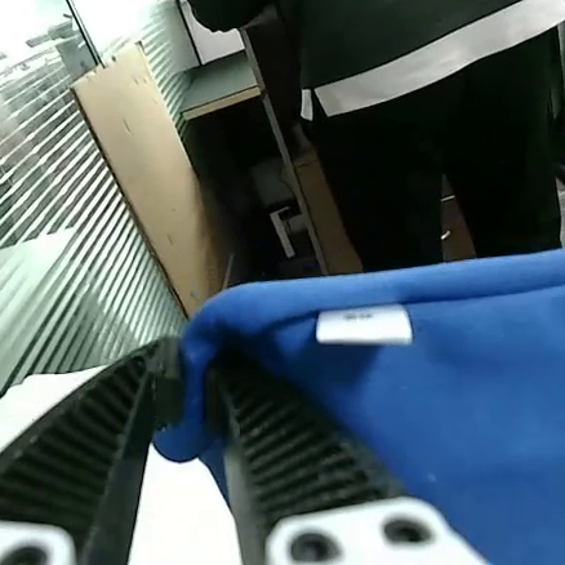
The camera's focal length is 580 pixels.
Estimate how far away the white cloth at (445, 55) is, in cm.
79.9
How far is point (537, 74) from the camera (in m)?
0.885
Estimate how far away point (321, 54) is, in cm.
86.1
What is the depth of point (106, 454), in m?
0.093
